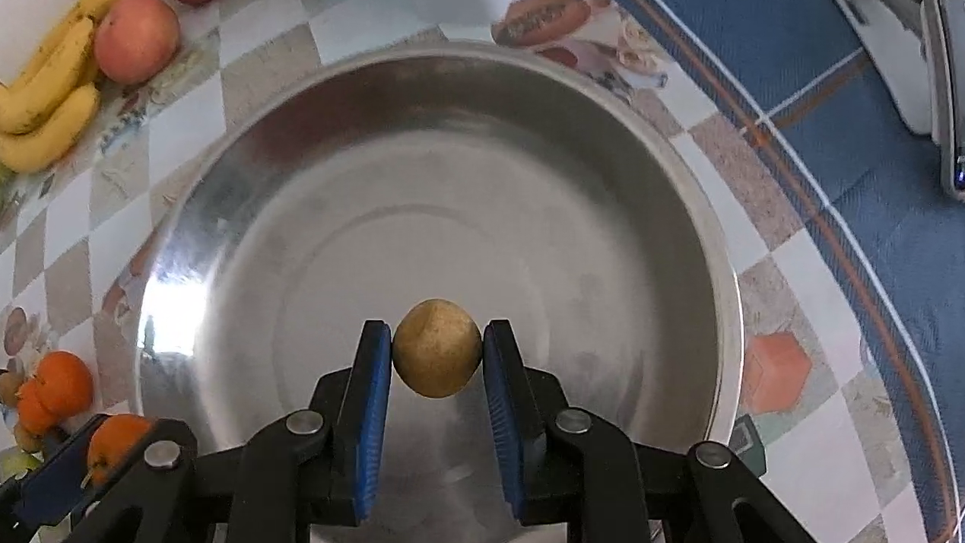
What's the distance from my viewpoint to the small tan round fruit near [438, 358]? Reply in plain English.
Seen from the camera, the small tan round fruit near [438, 358] lies at a depth of 4.6 in.
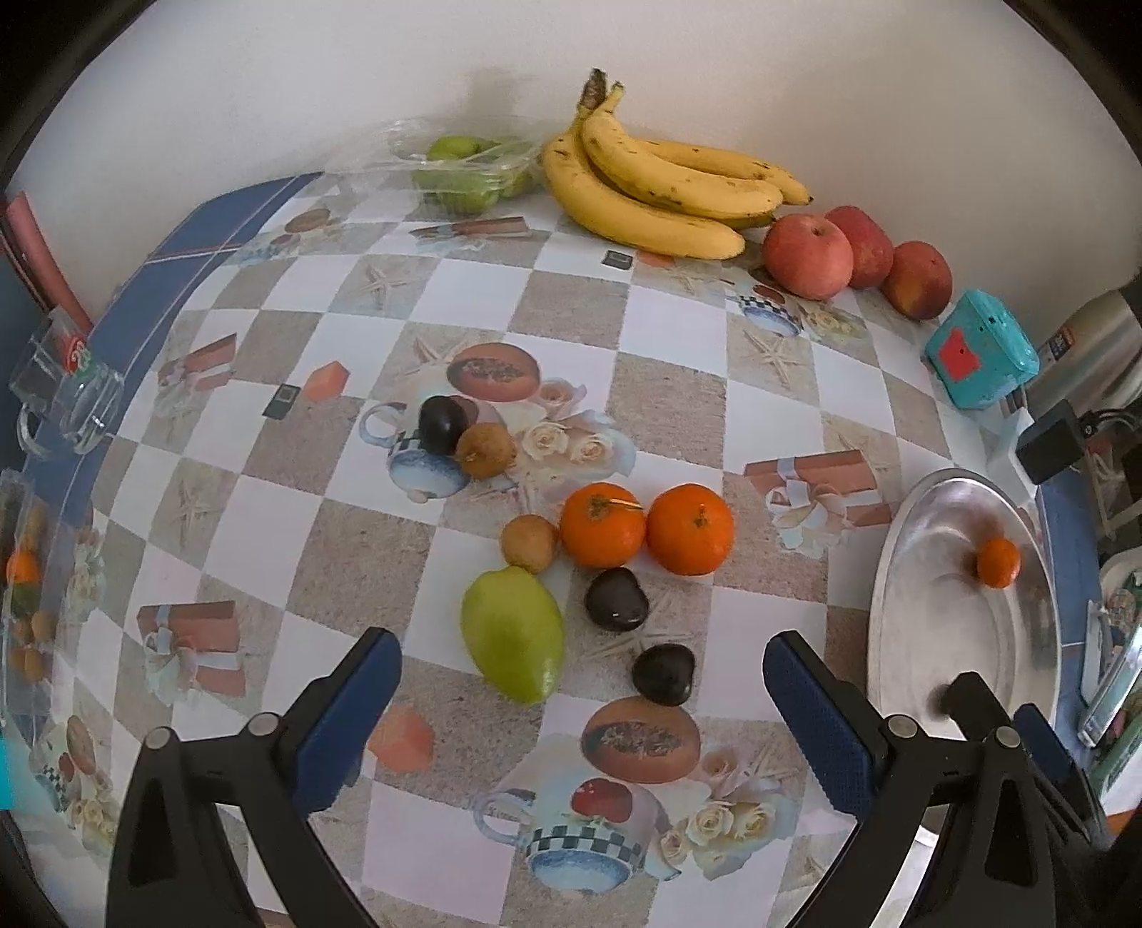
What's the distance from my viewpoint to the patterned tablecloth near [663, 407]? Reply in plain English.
Seen from the camera, the patterned tablecloth near [663, 407] lies at a depth of 9.1 in.
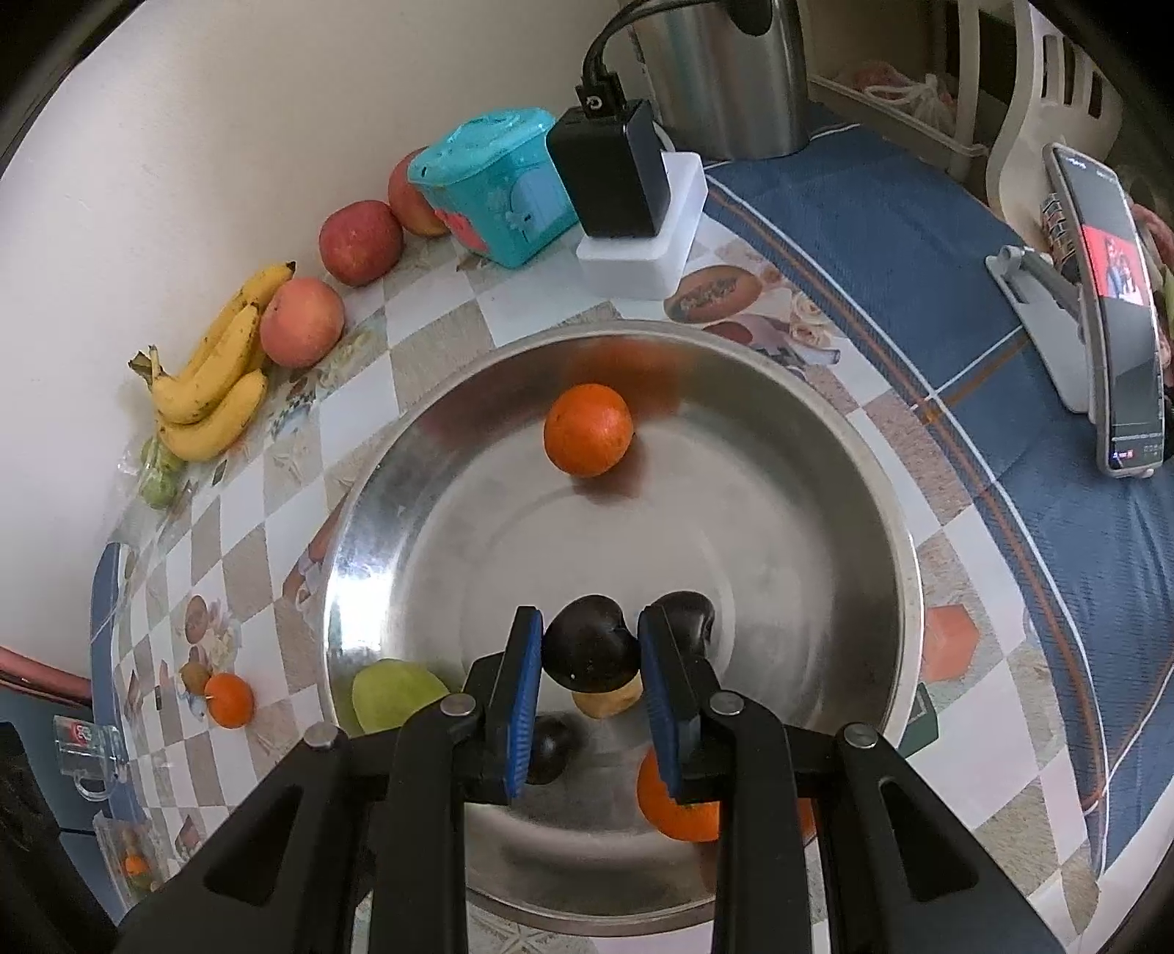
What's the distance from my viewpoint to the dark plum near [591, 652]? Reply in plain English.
Seen from the camera, the dark plum near [591, 652] lies at a depth of 4.3 in.
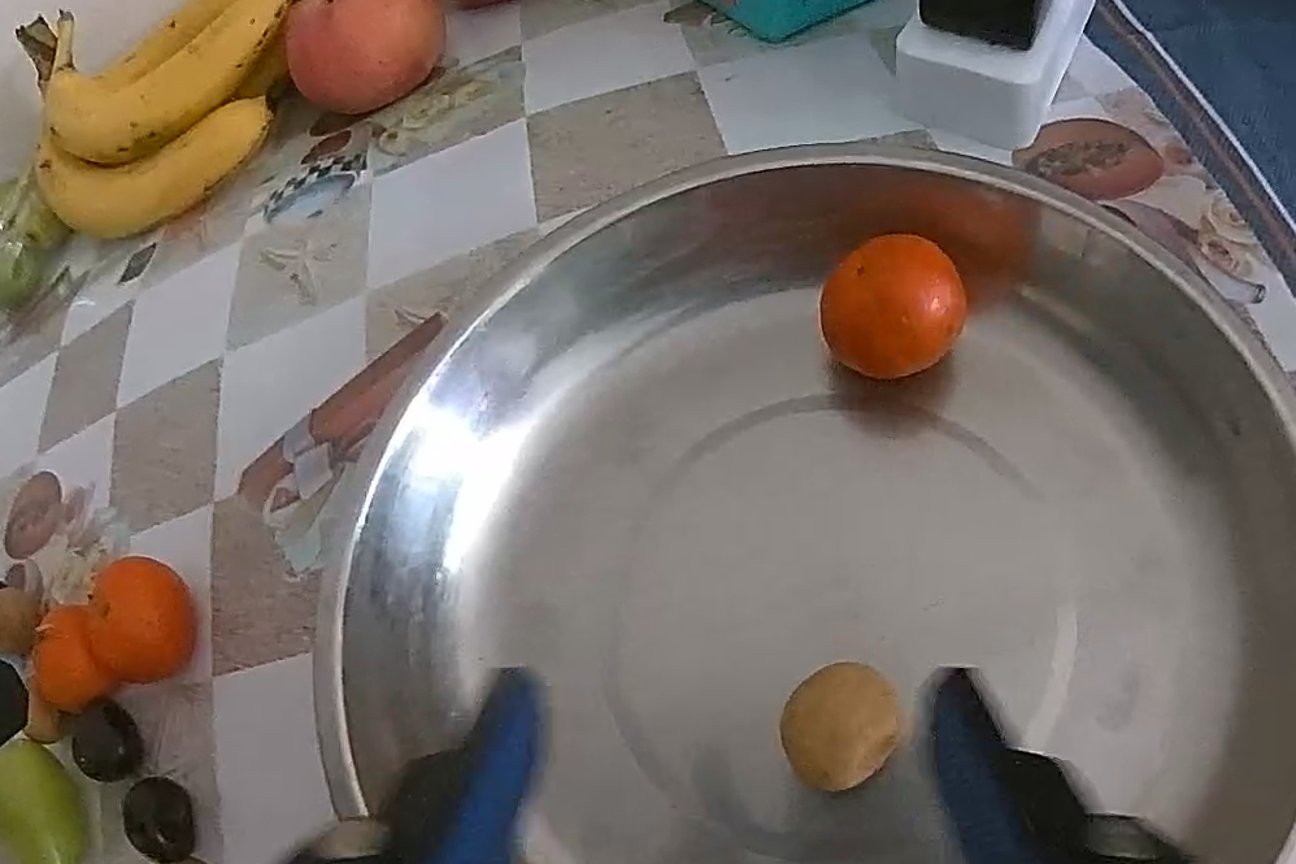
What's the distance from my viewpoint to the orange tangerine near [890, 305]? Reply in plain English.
Seen from the camera, the orange tangerine near [890, 305] lies at a depth of 7.1 in.
